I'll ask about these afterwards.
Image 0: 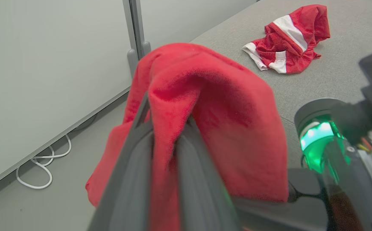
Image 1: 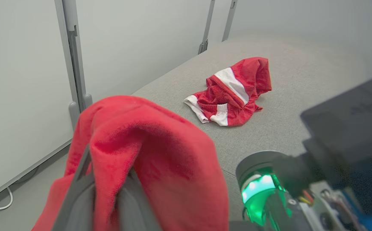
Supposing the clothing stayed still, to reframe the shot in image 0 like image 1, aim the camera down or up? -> up
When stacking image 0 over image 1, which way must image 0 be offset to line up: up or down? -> down
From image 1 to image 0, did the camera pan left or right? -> left
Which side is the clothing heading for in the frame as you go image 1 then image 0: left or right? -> right
